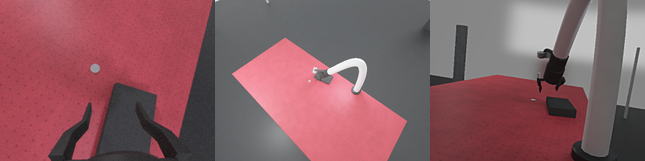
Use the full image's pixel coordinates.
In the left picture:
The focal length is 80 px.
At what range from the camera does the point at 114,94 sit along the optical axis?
16.2cm

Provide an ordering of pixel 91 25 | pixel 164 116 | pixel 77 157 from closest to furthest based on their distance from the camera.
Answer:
pixel 77 157 < pixel 164 116 < pixel 91 25

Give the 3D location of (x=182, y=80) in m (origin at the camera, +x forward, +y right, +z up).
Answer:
(0.228, 0.211, -0.001)

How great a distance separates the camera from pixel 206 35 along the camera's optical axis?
4.933ft

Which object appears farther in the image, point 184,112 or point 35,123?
point 184,112

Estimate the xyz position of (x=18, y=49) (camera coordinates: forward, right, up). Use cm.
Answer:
(18.2, -20.0, 6.8)

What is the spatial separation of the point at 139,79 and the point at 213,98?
6.196 feet

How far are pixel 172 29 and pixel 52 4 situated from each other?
1.188ft

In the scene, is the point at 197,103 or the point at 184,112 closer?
the point at 184,112

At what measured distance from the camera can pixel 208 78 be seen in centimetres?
130.9

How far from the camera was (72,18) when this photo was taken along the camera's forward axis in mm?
217

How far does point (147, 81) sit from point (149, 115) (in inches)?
3.45

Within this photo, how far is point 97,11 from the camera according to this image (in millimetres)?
233

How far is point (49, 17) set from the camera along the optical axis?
208 mm

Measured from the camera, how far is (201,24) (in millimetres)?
286

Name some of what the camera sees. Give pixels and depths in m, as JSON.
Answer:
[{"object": "box", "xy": [126, 120], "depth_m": 0.156}, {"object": "coin", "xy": [94, 68], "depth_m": 0.197}]

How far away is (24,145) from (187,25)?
0.538 m

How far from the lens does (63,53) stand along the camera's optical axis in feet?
0.639
